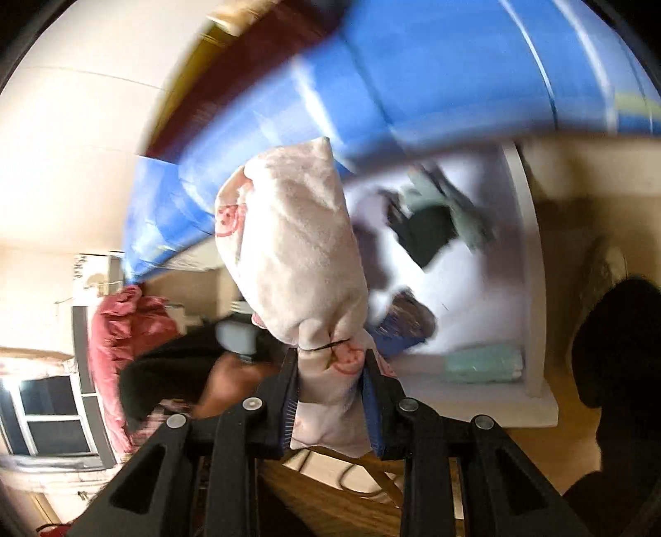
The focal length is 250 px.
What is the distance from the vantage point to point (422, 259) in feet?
1.035

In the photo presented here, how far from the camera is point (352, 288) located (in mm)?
98

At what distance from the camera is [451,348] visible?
295 mm

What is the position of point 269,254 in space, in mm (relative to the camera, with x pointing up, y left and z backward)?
(12, 22, -93)

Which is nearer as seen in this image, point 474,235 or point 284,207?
point 284,207

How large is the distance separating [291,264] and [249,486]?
74 millimetres

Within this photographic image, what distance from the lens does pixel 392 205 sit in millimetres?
349

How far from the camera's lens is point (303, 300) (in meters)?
0.093

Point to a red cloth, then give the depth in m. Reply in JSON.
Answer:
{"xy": [124, 331], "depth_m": 0.719}

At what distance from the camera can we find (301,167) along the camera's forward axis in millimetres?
96

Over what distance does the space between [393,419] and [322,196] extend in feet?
0.274

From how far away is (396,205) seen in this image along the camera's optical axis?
346 millimetres

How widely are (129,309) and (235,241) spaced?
0.975 meters

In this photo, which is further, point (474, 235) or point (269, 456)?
point (474, 235)

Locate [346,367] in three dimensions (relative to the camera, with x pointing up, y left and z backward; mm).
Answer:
(-31, -7, -96)

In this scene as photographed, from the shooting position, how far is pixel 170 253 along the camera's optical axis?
1.347 feet

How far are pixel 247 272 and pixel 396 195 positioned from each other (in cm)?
31.2

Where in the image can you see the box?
[533,289]

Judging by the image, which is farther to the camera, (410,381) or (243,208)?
(410,381)
